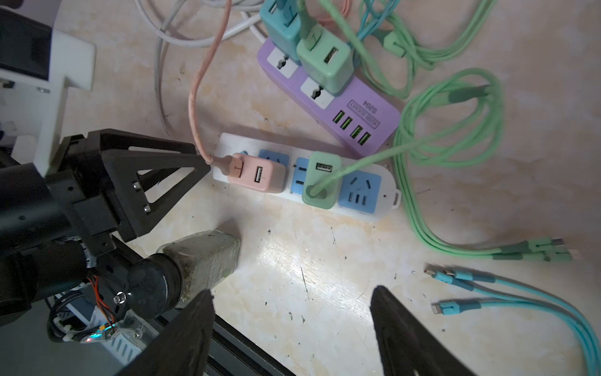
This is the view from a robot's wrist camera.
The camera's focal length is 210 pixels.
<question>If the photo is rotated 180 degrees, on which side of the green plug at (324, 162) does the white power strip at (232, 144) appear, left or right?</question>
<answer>right</answer>
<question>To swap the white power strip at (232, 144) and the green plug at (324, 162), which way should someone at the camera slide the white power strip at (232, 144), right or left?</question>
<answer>right</answer>
